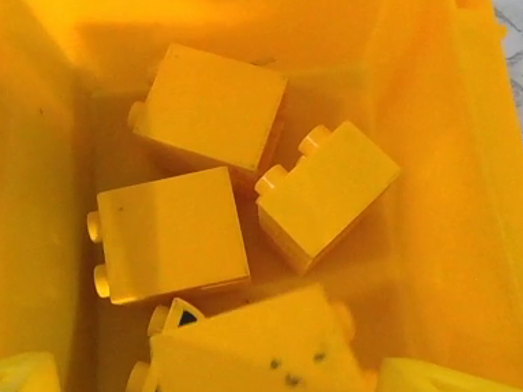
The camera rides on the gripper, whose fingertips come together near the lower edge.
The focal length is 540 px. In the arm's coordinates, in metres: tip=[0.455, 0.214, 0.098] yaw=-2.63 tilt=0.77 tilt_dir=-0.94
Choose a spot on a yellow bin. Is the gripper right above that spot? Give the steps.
Yellow bin: at (462, 118)
Spot straight below the gripper: (234, 379)
Offset right in the image ≈ 0.050 m
Offset up in the image ≈ 0.052 m
Image right, in the arm's axes = (cos(yaw), sin(yaw)) = (cos(-2.63), sin(-2.63)) = (-0.872, -0.490)
Image up, in the arm's axes = (-sin(yaw), cos(yaw)) = (0.490, -0.872)
Move = offset right × image right + offset up × image up = 0.050 × (-0.872, -0.490) + 0.052 × (0.490, -0.872) = (-0.018, -0.070) m
Goal = tip + move = (0.455, 0.214) + (-0.018, -0.070) = (0.437, 0.144) m
Length of the move = √((-0.018)² + (-0.070)²) = 0.072 m
Lined up (within 0.02 m)? 0.072 ≥ 0.02, so no
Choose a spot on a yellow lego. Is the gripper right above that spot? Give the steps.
Yellow lego: at (271, 391)
Spot straight below the gripper: (234, 379)
Offset right in the image ≈ 0.008 m
Offset up in the image ≈ -0.002 m
Image right, in the arm's axes = (cos(yaw), sin(yaw)) = (cos(-2.63), sin(-2.63)) = (-0.872, -0.490)
Image up, in the arm's axes = (-sin(yaw), cos(yaw)) = (0.490, -0.872)
Move = offset right × image right + offset up × image up = 0.008 × (-0.872, -0.490) + (-0.002) × (0.490, -0.872) = (-0.008, -0.002) m
Goal = tip + move = (0.455, 0.214) + (-0.008, -0.002) = (0.447, 0.212) m
Length of the move = √((-0.008)² + (-0.002)²) = 0.008 m
Lined up (within 0.02 m)? 0.008 < 0.02, so yes
